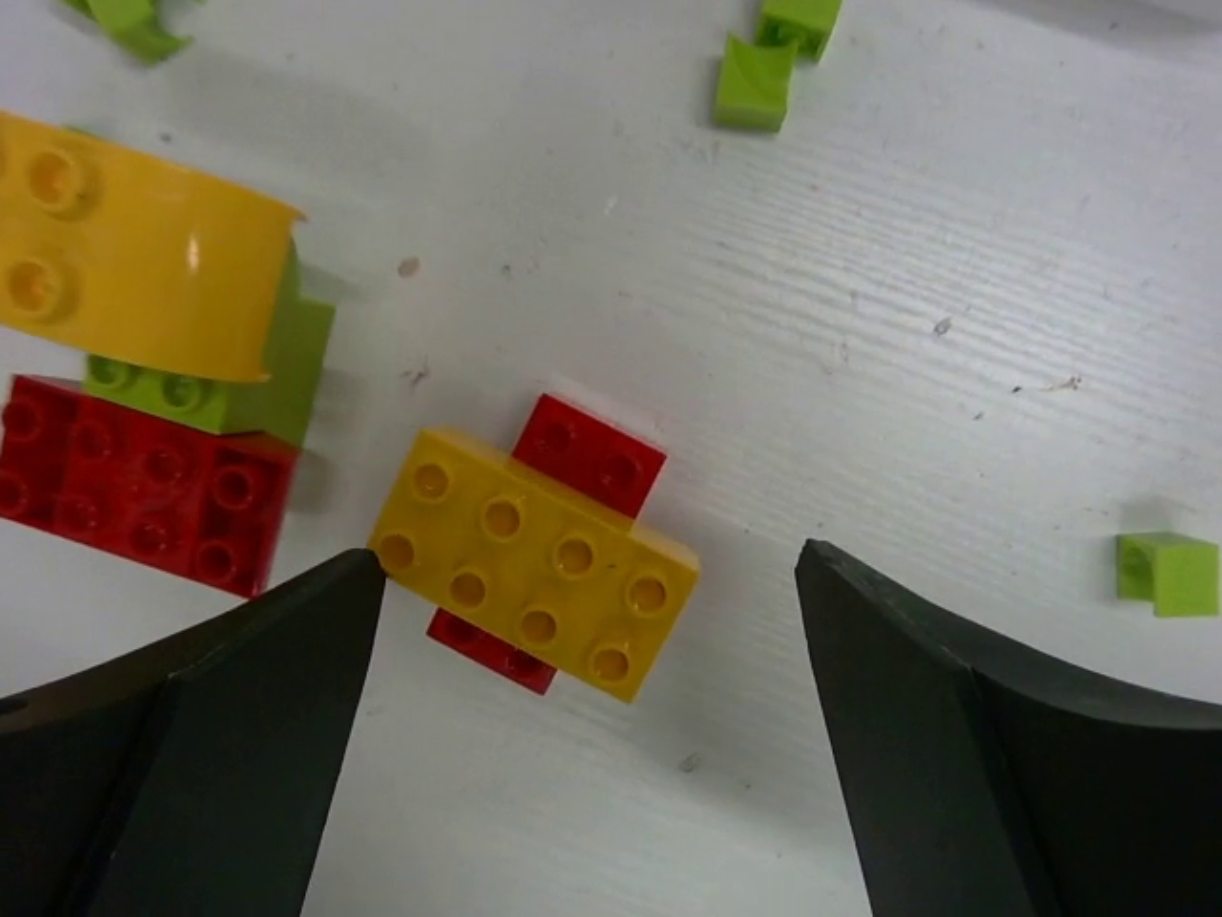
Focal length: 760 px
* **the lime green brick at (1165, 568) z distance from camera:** 16 centimeters
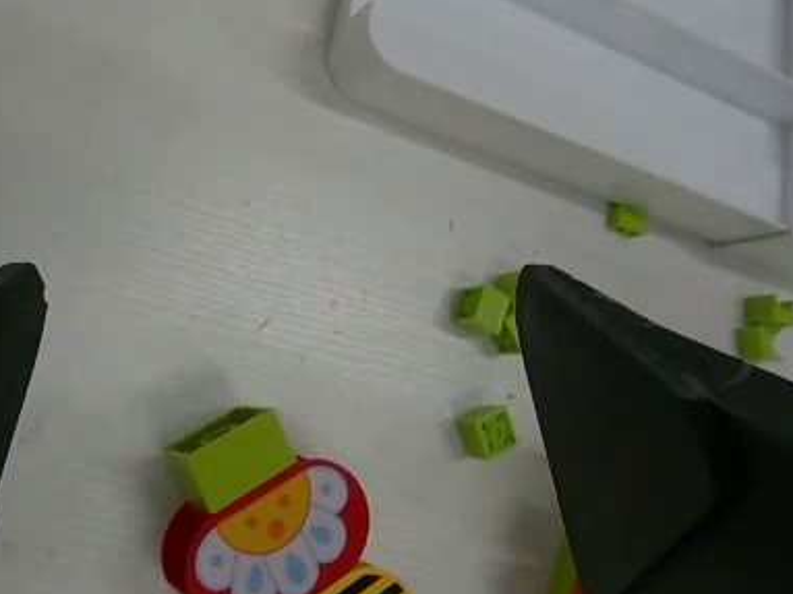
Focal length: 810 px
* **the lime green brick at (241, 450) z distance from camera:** 25 centimeters
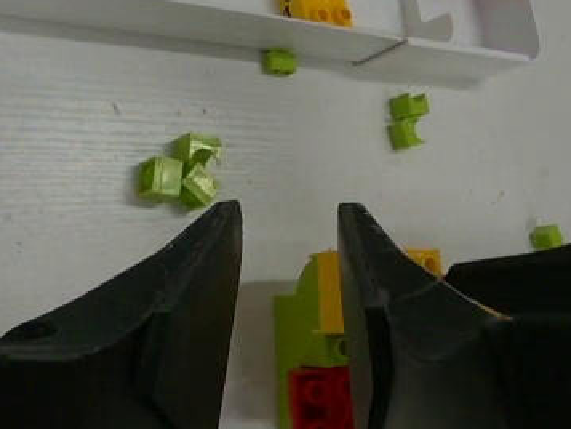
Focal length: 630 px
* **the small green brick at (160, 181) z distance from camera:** 26 centimeters
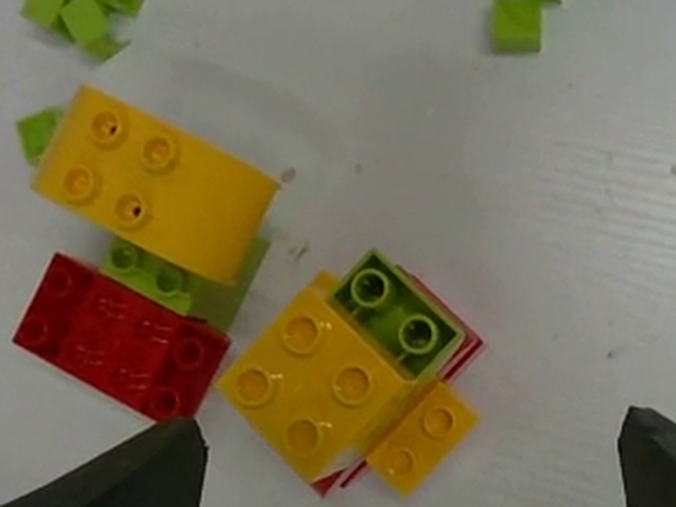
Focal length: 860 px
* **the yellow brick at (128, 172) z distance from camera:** 22 centimeters
